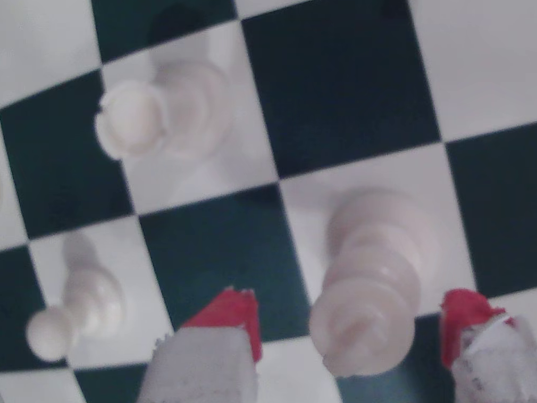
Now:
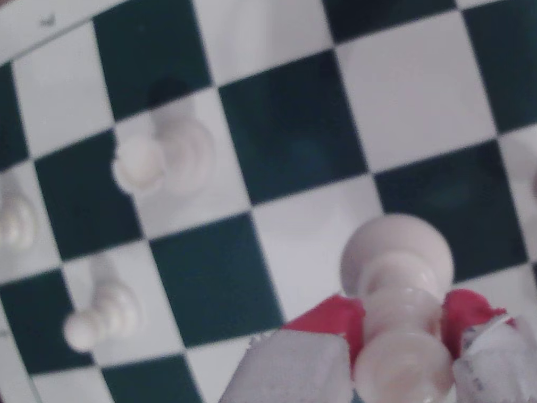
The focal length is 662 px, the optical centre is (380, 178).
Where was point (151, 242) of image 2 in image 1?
[142, 218]
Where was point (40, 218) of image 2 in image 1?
[4, 184]
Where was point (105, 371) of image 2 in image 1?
[79, 373]
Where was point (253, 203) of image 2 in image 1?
[282, 174]
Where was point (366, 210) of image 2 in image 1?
[433, 189]
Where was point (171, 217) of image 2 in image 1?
[171, 188]
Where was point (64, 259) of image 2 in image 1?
[31, 236]
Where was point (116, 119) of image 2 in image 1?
[105, 59]
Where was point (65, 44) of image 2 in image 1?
out of view
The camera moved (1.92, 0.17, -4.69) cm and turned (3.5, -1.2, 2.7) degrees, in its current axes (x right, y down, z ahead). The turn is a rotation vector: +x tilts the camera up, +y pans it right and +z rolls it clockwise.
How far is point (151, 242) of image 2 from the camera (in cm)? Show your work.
Match in image 1: (142, 218)
Lens distortion: too large to triangulate
Depth ≈ 19.8 cm
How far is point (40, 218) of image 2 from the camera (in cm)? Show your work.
Match in image 1: (4, 184)
Lens distortion: too large to triangulate
Depth ≈ 20.2 cm
